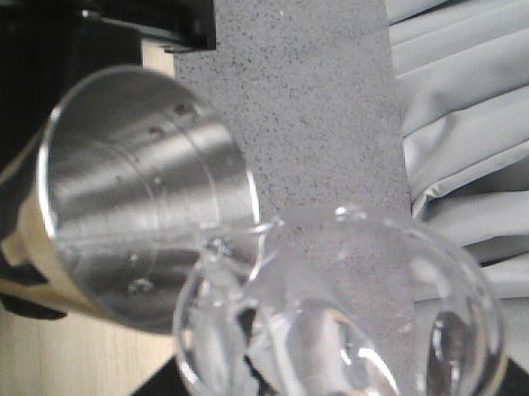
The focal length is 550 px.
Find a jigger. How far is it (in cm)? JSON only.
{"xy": [134, 161], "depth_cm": 11.1}
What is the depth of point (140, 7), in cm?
15.4
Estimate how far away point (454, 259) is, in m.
0.10
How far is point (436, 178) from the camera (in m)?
0.54
